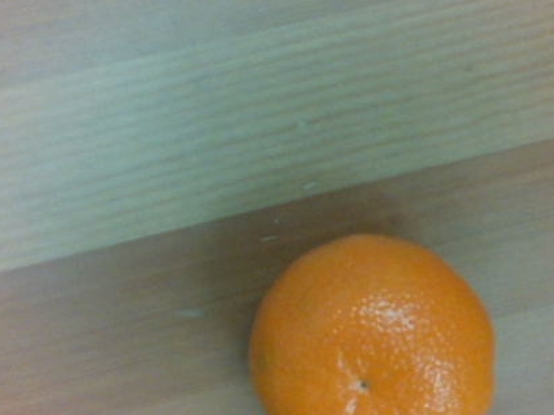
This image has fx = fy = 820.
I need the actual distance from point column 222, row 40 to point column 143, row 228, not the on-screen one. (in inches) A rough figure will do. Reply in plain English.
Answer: Taking depth into account, point column 222, row 40 and point column 143, row 228 are 2 inches apart.
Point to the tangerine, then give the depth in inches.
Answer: column 374, row 358, 6 inches
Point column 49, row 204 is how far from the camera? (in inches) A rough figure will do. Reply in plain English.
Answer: The image puts point column 49, row 204 at a depth of 7 inches.
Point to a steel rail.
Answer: I can't spot any steel rail.
